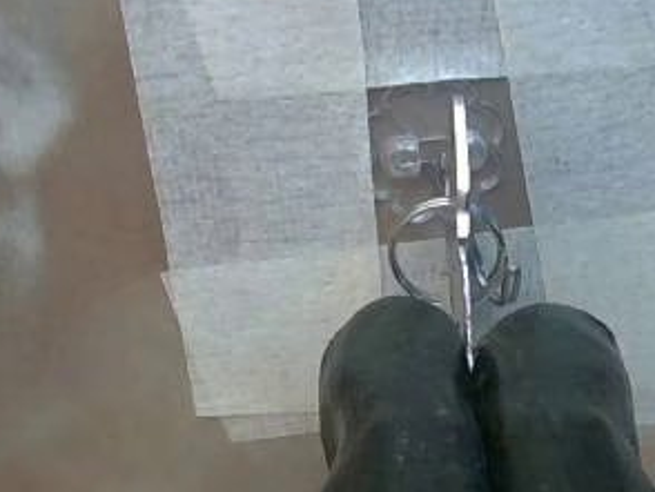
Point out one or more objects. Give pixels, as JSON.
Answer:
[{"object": "keys", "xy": [457, 254]}]

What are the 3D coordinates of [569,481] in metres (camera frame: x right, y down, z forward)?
(0.018, 0.018, 0.065)

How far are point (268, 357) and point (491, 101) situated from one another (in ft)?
0.18

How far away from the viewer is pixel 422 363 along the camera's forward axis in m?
0.09

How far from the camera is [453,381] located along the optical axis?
8.8 centimetres

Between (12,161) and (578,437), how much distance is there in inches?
3.94

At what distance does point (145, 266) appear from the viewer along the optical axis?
0.14 m

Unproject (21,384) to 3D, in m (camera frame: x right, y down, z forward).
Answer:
(-0.051, 0.024, 0.153)

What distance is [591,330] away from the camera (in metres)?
0.11

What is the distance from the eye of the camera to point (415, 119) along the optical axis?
136 millimetres

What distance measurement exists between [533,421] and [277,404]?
87 millimetres

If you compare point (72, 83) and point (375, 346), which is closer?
point (375, 346)

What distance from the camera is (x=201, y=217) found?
14.2 centimetres

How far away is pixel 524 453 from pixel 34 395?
0.351 ft

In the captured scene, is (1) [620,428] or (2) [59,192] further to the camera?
(2) [59,192]

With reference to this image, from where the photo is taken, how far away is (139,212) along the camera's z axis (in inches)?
5.58

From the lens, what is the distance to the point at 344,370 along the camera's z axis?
0.10 m
